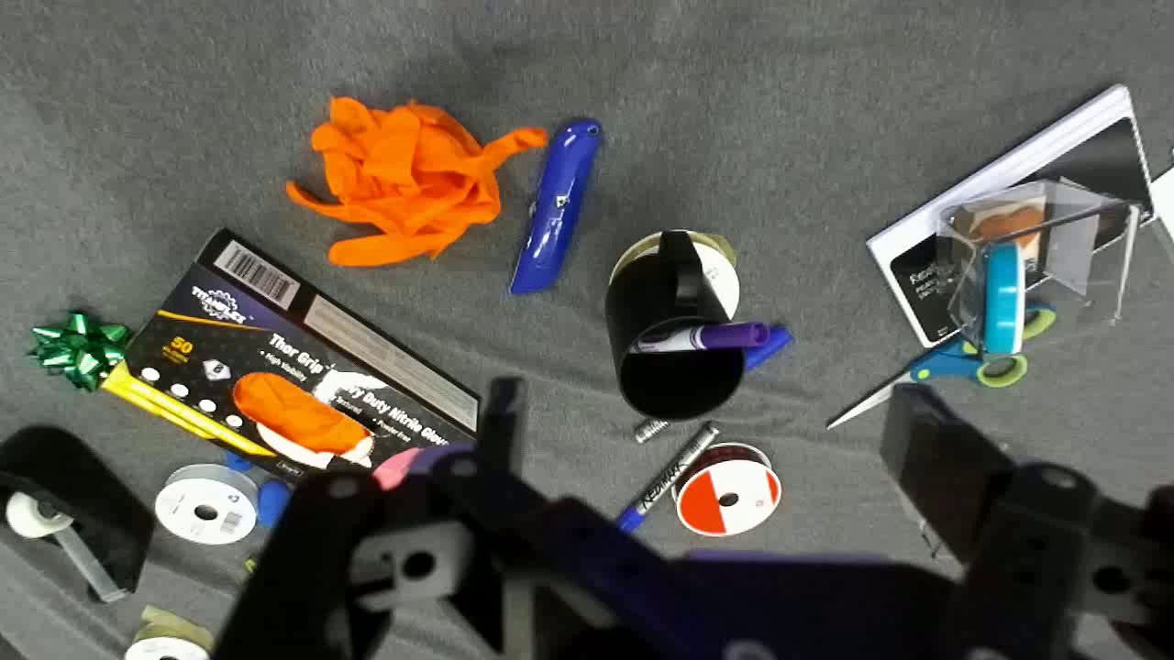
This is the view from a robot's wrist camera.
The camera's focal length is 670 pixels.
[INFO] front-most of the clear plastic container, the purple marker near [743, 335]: purple marker
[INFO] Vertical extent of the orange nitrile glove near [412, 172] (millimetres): 68
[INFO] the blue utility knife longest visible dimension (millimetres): 134
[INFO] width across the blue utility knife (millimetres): 32
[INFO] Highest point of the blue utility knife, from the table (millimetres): 15
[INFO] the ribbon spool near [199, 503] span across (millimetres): 87
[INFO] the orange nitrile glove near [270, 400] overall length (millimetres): 96
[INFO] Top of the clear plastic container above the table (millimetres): 110
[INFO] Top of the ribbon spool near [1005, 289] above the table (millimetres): 116
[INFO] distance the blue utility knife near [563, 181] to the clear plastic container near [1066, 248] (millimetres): 389
